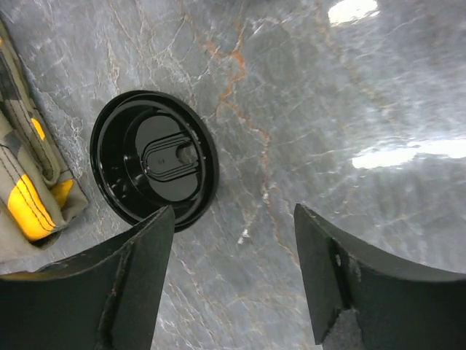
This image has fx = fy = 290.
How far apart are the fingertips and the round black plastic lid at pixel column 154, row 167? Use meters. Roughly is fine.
0.07 meters
